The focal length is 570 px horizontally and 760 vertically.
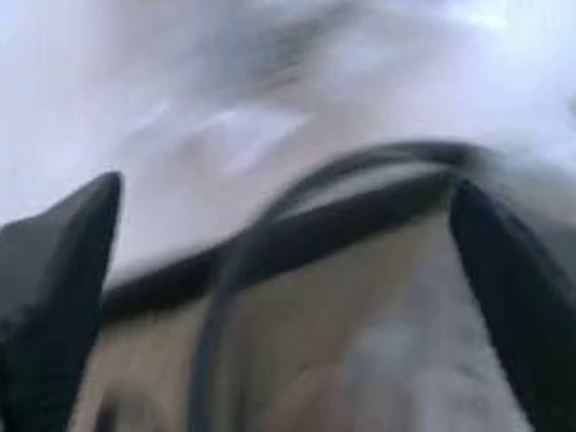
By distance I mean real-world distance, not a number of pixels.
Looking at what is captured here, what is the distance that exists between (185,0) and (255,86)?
67 mm

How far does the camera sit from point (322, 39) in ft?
1.301

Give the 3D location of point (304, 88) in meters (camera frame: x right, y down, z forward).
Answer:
(0.011, -0.066, 0.402)

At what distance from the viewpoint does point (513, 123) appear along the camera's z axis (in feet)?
2.140

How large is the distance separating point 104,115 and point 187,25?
6.7 cm

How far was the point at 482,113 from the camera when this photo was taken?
2.014 ft

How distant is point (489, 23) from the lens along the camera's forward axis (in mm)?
552

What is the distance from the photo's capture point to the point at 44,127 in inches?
15.65

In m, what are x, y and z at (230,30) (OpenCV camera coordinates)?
(-0.035, -0.086, 0.351)

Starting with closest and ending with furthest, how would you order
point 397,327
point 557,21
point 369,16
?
point 397,327 → point 369,16 → point 557,21

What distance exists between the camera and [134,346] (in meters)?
0.518

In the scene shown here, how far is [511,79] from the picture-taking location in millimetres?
607

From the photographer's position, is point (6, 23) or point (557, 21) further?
point (557, 21)

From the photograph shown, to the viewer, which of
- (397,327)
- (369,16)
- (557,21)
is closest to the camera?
(397,327)

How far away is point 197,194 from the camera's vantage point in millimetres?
484

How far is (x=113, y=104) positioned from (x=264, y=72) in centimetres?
9.9

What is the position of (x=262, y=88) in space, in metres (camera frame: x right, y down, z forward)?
(-0.017, -0.063, 0.380)

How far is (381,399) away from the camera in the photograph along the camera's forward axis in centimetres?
30.3

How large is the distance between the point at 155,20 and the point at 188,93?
0.140ft

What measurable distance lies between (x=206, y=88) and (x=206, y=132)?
23 millimetres

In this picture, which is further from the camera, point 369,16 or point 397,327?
point 369,16

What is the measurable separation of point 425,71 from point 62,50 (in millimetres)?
325
